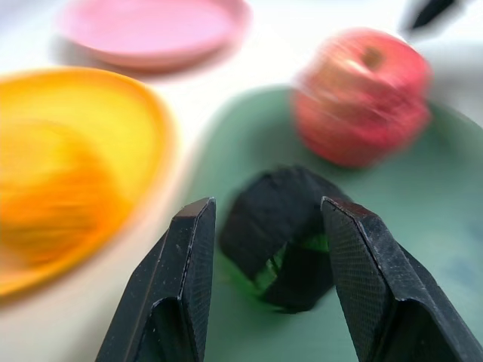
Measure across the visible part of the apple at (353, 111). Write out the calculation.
Real span ≈ 7.8 cm
Edge pixels: (319, 154), (407, 45)
Span in the image = √((407 - 319)² + (154 - 45)²) = 140 px
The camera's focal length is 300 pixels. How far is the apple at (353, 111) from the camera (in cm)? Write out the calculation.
Distance = focal length × real span / span in the image = 300 × 7.8 / 140 = 16.7 cm
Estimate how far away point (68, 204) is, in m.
0.147
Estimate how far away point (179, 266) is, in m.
0.066
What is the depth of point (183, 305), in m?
0.061
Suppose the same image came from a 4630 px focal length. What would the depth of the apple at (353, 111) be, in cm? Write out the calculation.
Distance = focal length × real span / span in the image = 4630 × 7.8 / 140 = 258.0 cm
